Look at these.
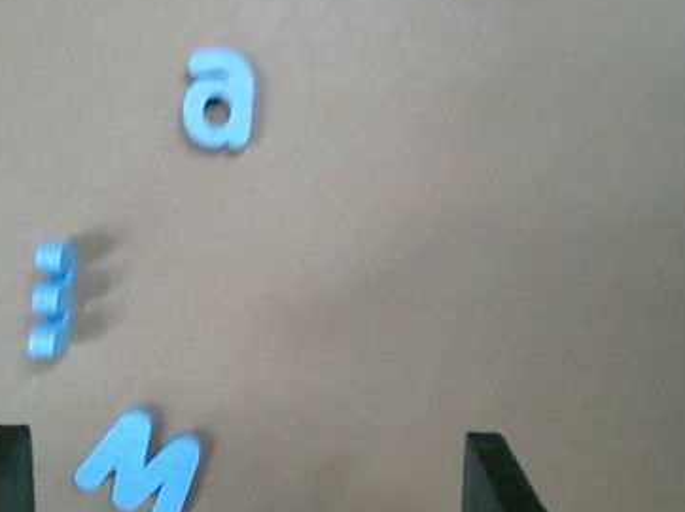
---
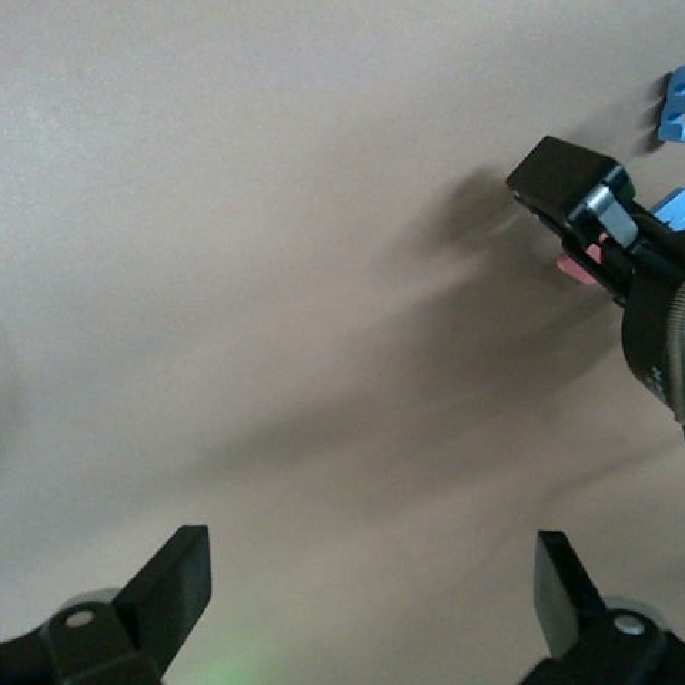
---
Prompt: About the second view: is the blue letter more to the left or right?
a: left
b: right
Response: b

